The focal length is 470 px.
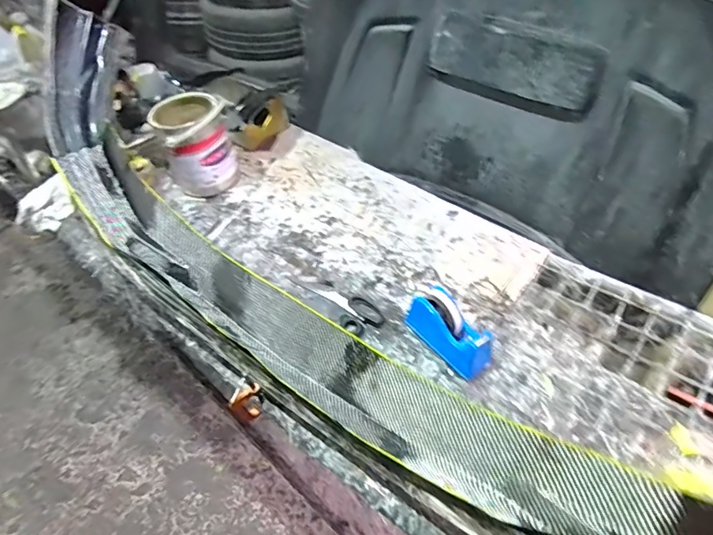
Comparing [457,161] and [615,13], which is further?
[457,161]

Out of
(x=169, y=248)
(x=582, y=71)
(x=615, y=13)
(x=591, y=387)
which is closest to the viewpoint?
(x=591, y=387)

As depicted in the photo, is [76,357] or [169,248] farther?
[76,357]

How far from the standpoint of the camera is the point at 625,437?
726mm

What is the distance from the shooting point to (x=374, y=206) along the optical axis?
1138 mm

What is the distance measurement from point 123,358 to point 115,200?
1006 mm

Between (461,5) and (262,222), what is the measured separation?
1.09 meters

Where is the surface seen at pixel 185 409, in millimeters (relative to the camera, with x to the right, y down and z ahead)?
(-609, 505, 1659)

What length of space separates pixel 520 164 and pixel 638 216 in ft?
1.40

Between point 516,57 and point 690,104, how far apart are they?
21.20 inches

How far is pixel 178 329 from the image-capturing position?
0.96 m

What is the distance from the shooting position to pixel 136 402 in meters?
1.69

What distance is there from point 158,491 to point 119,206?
3.153 feet

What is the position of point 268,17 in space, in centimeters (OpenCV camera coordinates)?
(-49.2, -139.7, 260.6)

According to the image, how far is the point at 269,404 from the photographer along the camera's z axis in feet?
2.70

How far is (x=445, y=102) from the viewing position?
5.863ft

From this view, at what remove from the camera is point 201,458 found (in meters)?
1.55

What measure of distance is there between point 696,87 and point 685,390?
3.141ft

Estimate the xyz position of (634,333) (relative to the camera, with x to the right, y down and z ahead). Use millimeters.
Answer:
(504, 119, 844)

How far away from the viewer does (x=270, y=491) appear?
1.46 meters

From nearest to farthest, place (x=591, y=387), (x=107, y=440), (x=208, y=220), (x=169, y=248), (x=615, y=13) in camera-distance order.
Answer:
(x=591, y=387) → (x=169, y=248) → (x=208, y=220) → (x=615, y=13) → (x=107, y=440)

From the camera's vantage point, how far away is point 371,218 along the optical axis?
1115mm

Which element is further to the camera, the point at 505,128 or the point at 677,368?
the point at 505,128
